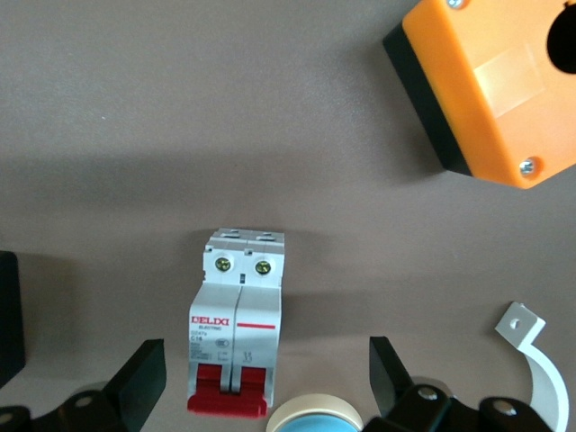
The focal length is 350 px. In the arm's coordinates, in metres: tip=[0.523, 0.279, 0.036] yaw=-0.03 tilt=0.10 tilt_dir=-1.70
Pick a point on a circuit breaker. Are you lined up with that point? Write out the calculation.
Circuit breaker: at (235, 315)
Spot straight below the gripper: (267, 344)
Offset right in the image: about -0.011 m
Offset up in the image: about 0.027 m
Image right, in the arm's axes = (cos(yaw), sin(yaw)) = (cos(-0.03), sin(-0.03)) = (1.000, -0.030)
Image up, in the arm's axes = (-sin(yaw), cos(yaw)) = (0.030, 1.000)
Move = offset right * image right + offset up * image up = -0.011 * (1.000, -0.030) + 0.027 * (0.030, 1.000) = (-0.010, 0.027) m
New position = tip + move = (0.523, 0.279) + (-0.010, 0.027) = (0.513, 0.306) m
Distance to move = sqrt((-0.010)^2 + 0.027^2) = 0.029 m
Lined up (within 0.02 m)? 0.029 >= 0.02, so no
